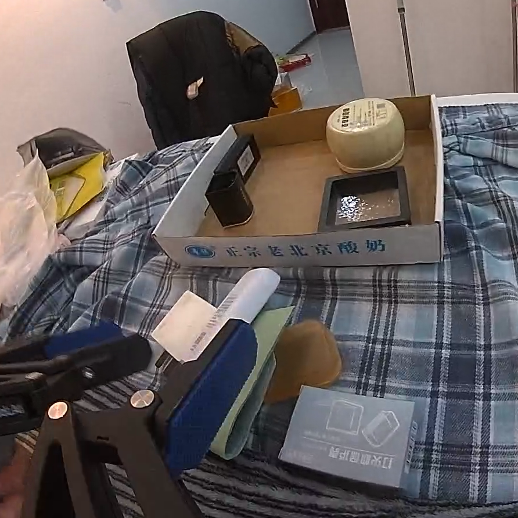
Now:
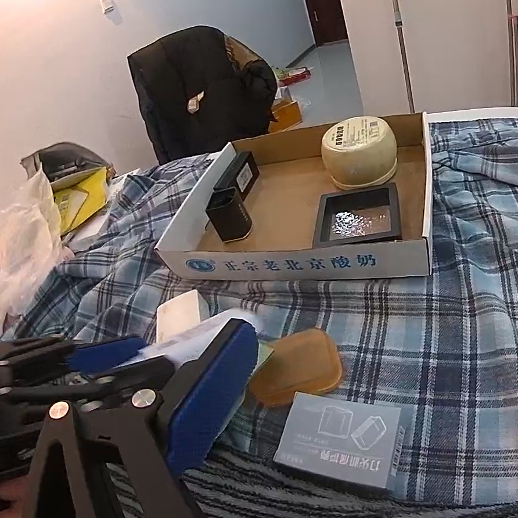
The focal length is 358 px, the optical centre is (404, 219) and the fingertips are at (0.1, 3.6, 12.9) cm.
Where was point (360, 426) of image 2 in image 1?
[371, 421]
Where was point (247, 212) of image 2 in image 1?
[248, 197]
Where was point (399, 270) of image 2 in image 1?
[409, 256]
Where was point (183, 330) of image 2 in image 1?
[181, 321]
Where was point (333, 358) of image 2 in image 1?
[341, 348]
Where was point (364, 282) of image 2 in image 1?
[373, 269]
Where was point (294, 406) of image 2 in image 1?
[300, 400]
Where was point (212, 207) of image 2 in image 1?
[212, 191]
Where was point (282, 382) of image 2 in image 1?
[286, 375]
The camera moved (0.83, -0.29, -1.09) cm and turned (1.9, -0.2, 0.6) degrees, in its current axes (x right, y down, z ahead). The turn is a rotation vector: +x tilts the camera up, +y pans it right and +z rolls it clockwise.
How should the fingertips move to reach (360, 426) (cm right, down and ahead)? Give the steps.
Match in image 1: (371, 421)
Lens distortion: too large to triangulate
Depth by eye ≈ 16.4 cm
Right of the camera ≈ -2.3 cm
Down from the camera ≈ 10.9 cm
Offset = (right, down, depth) − fingertips = (-2.3, 10.9, 16.4) − (0.1, 3.6, 12.9) = (-2.4, 7.3, 3.5) cm
Between the fingers? no
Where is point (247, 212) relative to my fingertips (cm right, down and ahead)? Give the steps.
Match in image 1: (248, 197)
Lens distortion: too large to triangulate
Depth by eye ≈ 32.2 cm
Right of the camera ≈ -15.1 cm
Down from the camera ≈ -0.6 cm
Offset = (right, down, depth) − fingertips = (-15.1, -0.6, 32.2) − (0.1, 3.6, 12.9) = (-15.2, -4.2, 19.3) cm
Between the fingers? no
